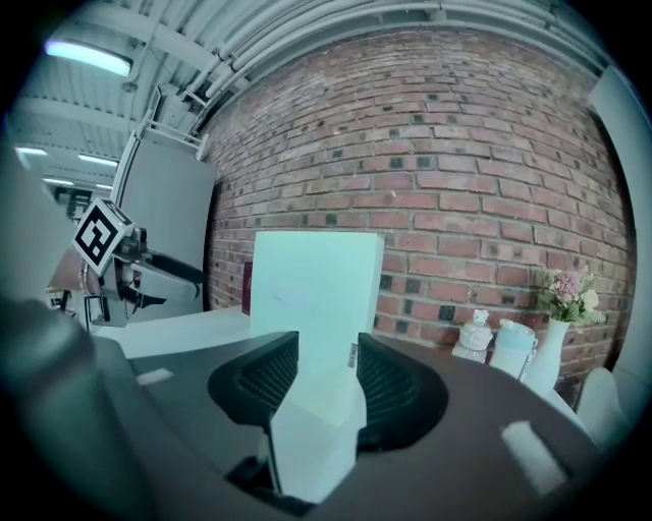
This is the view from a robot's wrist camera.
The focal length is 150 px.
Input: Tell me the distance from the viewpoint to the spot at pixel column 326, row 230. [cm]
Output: 48.7cm
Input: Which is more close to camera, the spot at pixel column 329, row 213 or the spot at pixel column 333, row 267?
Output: the spot at pixel column 333, row 267
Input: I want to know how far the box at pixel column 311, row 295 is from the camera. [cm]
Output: 22.0cm
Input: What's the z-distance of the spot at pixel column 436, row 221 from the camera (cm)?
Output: 34.5cm
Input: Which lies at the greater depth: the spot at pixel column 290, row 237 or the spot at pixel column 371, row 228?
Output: the spot at pixel column 371, row 228
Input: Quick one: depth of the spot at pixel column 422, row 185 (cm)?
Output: 35.9cm
